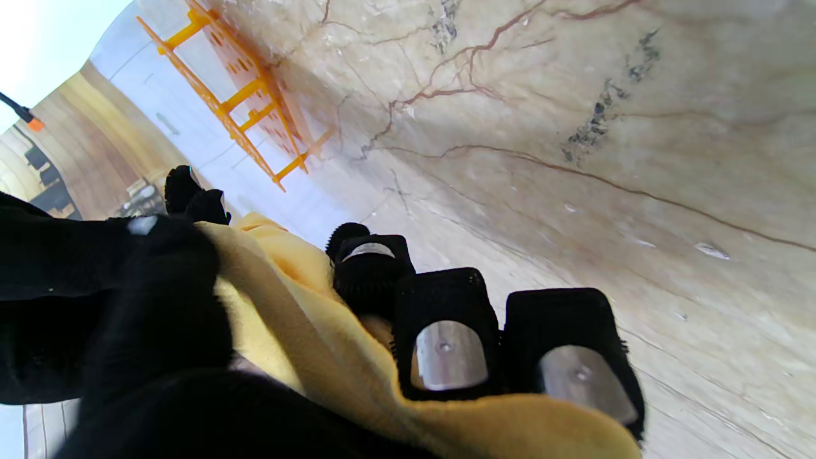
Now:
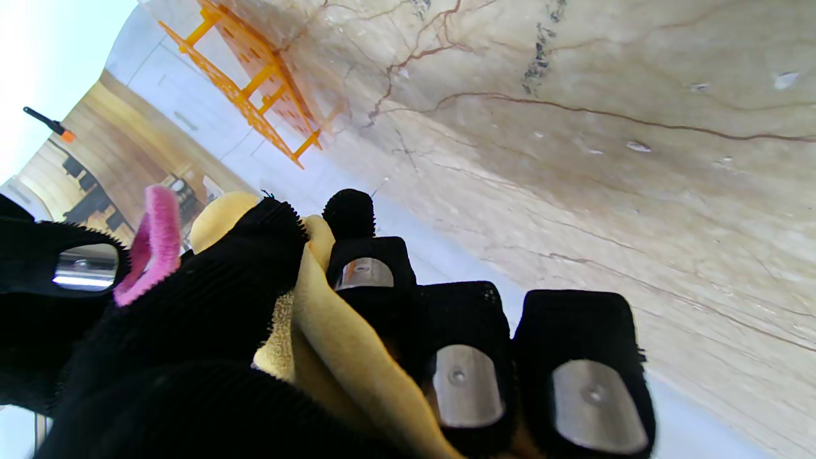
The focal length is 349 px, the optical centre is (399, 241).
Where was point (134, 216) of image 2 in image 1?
[93, 218]
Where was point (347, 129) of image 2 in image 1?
[336, 157]
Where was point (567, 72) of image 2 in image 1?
[632, 145]
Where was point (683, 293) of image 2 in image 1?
[715, 408]
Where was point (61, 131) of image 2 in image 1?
[29, 118]
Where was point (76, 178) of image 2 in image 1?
[38, 170]
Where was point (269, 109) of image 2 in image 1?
[255, 124]
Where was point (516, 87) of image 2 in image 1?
[553, 151]
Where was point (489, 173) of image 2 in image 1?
[495, 235]
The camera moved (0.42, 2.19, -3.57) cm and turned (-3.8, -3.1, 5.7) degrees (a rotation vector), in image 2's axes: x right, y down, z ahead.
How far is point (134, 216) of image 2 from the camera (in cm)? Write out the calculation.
In image 1: (93, 218)
Lens distortion: small
Corrected for the turn = (93, 218) rotated by (3.8, 3.1, -5.7) degrees = (122, 225)
Disparity in x = 122 − 134 = -12 px
Pixels from centre = 122 − 399 = -277 px
Depth = (focal length × move right − pixels from centre × move ahead) / disparity = (349 × 0.42 − (-277) × (-3.57)) / (-12) = (146.58 − 988.89) / (-12) = -842.31 / (-12) = 70.2 cm
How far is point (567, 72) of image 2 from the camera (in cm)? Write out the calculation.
In image 1: (632, 145)
Lens distortion: small
Corrected for the turn = (632, 145) rotated by (3.8, 3.1, -5.7) degrees = (654, 90)
Disparity in x = 654 − 567 = 87 px
Pixels from centre = 654 − 399 = 255 px
Depth = (focal length × move right − pixels from centre × move ahead) / disparity = (349 × 0.42 − 255 × (-3.57)) / 87 = (146.58 − (-910.35)) / 87 = 1056.93 / 87 = 12.1 cm
